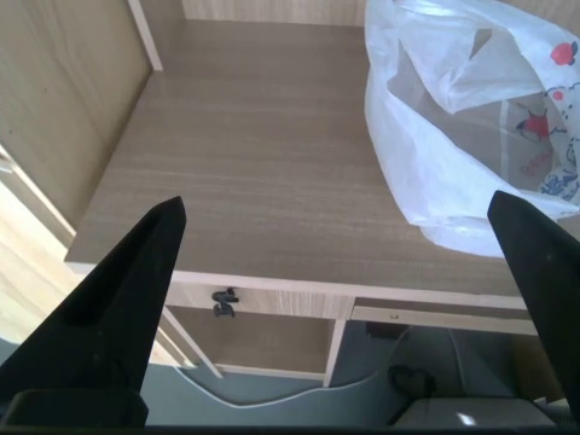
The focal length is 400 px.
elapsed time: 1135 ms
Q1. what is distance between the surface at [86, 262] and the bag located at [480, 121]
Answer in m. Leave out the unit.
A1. 0.506

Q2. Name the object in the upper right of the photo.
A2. a plastic bag

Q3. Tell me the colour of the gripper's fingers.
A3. The gripper's fingers are black.

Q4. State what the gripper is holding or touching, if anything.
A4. nothing

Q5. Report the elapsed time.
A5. 1135 ms

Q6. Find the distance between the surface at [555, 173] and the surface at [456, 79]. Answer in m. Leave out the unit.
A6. 0.164

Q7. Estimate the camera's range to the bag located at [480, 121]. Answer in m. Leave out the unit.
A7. 0.522

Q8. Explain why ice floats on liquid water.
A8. Ice floats because it is less dense than liquid water.

